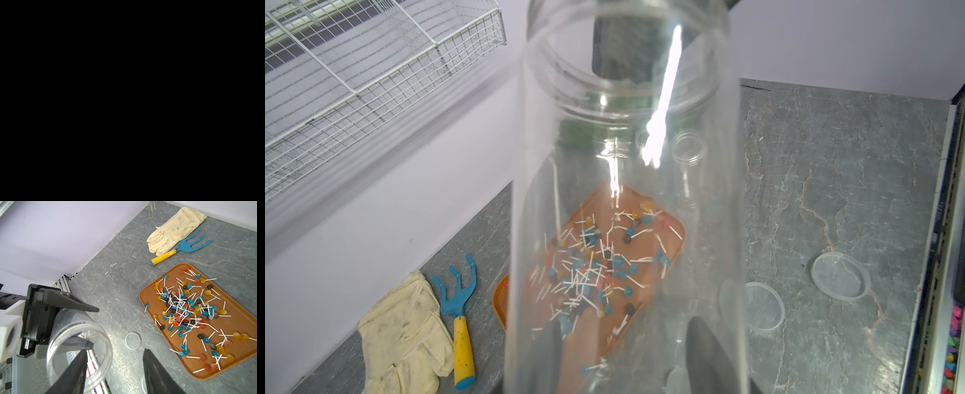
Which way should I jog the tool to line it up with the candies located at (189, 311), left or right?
right

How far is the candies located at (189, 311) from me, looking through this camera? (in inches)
13.8

